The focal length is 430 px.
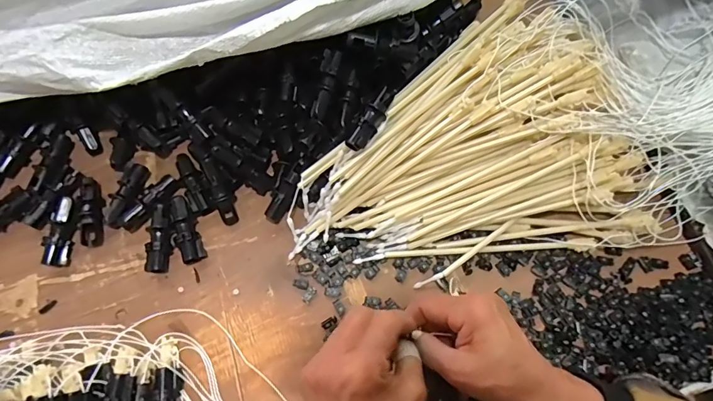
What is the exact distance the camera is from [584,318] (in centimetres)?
39.7

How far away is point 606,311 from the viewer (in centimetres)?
39.8

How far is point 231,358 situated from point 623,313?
36.2cm

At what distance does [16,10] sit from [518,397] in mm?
501

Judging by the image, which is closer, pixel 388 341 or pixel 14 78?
pixel 388 341

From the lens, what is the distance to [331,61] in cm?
40.6

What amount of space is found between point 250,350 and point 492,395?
21.6 centimetres

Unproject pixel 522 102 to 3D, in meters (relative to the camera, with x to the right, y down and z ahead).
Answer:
(0.151, -0.090, 0.391)

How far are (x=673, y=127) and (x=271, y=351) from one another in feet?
1.370

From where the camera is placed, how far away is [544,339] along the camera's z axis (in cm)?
39.1

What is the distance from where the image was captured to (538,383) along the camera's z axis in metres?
0.286

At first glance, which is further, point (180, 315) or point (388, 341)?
point (180, 315)

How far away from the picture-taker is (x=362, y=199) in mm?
418

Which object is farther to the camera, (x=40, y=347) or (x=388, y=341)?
(x=40, y=347)

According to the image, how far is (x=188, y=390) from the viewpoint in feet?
1.240

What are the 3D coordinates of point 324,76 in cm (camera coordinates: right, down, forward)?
(-3.0, -11.7, 40.5)

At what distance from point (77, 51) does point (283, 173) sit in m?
0.203

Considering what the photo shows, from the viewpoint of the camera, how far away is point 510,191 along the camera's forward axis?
1.358 ft

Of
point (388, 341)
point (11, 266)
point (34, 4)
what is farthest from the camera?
point (11, 266)

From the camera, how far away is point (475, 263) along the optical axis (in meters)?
0.419

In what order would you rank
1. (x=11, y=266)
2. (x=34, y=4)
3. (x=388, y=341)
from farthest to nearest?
(x=11, y=266), (x=34, y=4), (x=388, y=341)

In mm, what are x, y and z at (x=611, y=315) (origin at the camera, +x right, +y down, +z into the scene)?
(235, 106, 396)

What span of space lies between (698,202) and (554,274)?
0.170 metres
